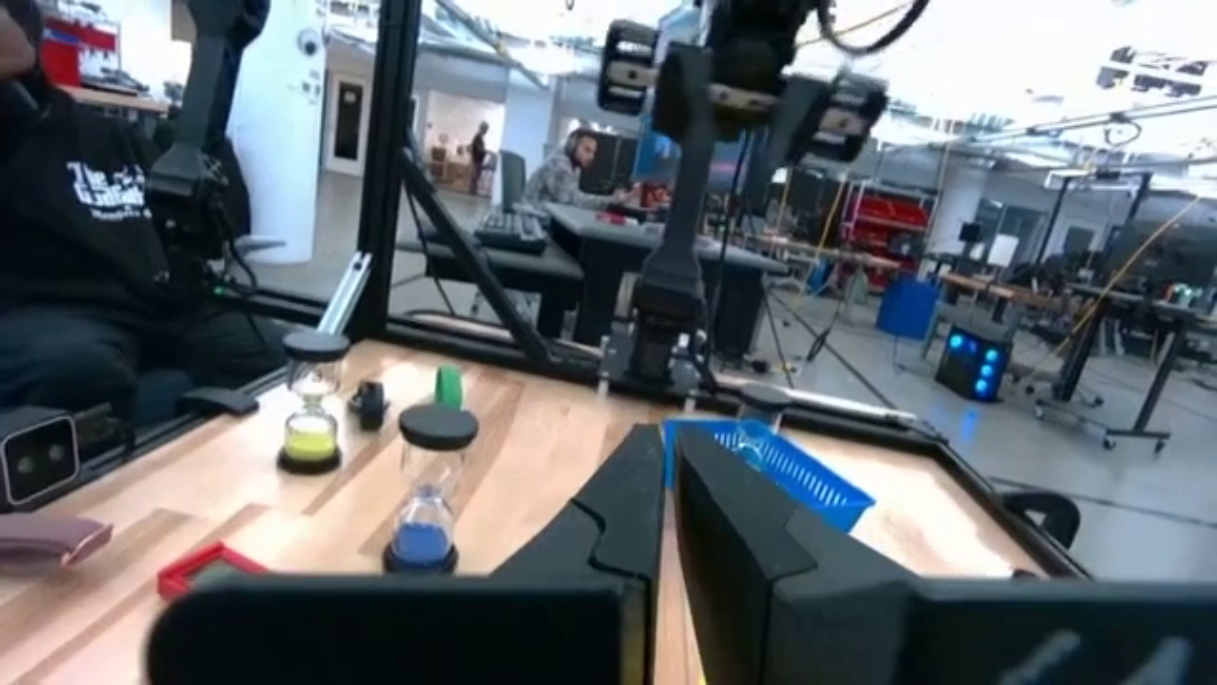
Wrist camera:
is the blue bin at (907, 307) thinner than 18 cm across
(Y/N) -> N.
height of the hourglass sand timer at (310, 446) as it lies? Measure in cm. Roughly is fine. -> Approx. 10 cm.
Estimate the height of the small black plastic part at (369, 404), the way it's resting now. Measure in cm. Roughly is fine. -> Approx. 2 cm.
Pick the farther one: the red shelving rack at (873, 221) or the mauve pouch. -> The red shelving rack.
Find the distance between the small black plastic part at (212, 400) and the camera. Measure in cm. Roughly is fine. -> Approx. 52 cm.
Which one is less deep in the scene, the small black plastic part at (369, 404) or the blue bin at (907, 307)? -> The small black plastic part.
